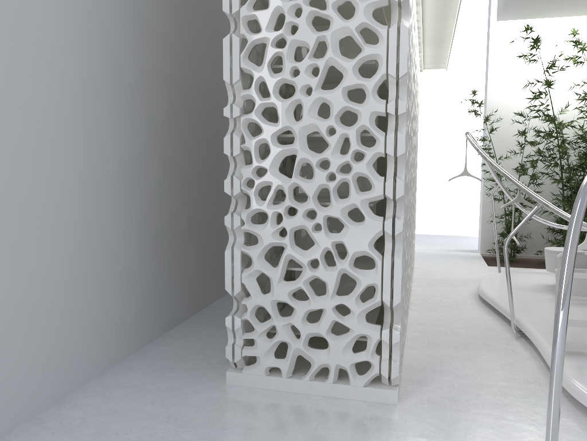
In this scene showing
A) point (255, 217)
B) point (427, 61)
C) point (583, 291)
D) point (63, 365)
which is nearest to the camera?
point (63, 365)

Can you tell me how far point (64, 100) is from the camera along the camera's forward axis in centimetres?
347

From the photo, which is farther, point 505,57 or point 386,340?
point 505,57

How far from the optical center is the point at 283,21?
4540 millimetres

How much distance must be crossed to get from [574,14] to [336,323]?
6947mm

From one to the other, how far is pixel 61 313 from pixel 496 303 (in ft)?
14.4

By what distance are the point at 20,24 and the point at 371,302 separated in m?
2.82

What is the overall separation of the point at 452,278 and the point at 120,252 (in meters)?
5.05

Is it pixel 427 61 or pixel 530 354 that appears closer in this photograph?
pixel 530 354

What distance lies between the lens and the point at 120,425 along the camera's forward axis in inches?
126

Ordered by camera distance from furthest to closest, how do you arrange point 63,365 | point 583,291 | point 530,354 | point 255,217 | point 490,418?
1. point 583,291
2. point 530,354
3. point 255,217
4. point 63,365
5. point 490,418

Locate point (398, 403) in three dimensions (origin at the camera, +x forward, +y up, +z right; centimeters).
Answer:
(350, -126, 72)

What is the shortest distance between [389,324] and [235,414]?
3.91 feet

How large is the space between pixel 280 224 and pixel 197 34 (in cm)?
290

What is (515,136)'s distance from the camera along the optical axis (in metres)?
9.29

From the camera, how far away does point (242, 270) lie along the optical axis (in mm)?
3718

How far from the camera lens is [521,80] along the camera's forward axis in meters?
9.17

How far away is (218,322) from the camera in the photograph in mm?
5283

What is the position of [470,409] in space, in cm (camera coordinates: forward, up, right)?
(343, -127, 120)

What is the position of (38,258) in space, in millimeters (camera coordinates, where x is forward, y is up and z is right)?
(3281, -246, -1648)

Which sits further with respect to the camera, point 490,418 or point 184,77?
point 184,77

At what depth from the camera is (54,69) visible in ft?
11.1

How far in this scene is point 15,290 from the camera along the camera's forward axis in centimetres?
310
